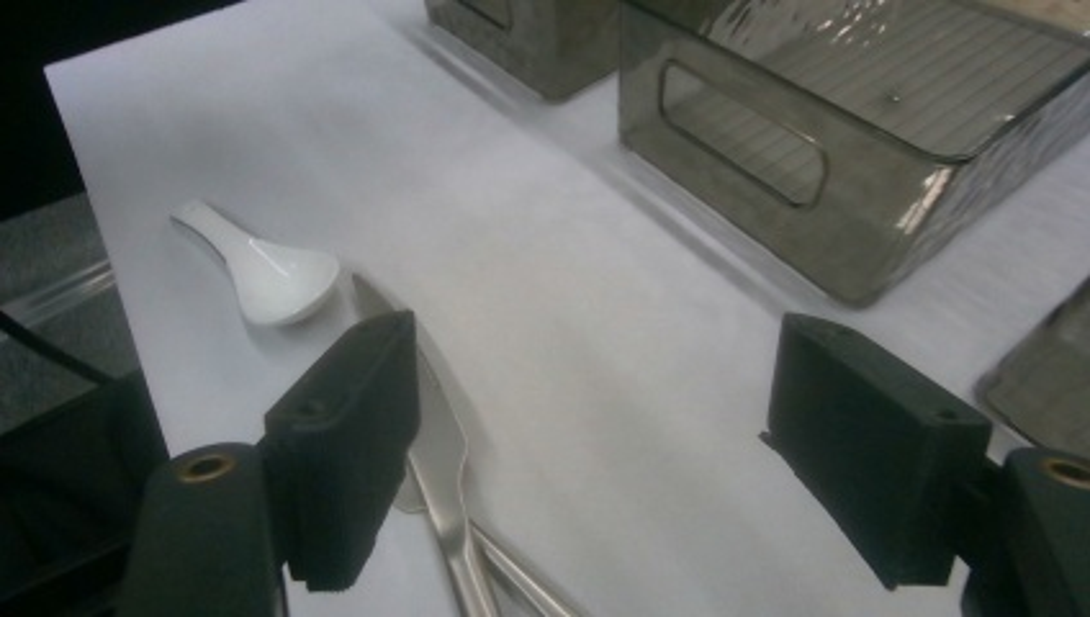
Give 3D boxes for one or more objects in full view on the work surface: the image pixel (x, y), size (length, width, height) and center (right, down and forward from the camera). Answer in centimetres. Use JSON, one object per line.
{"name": "white soup spoon", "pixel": [276, 286], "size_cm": [11.3, 4.0, 1.6], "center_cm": [-14.0, -1.9, 25.4]}

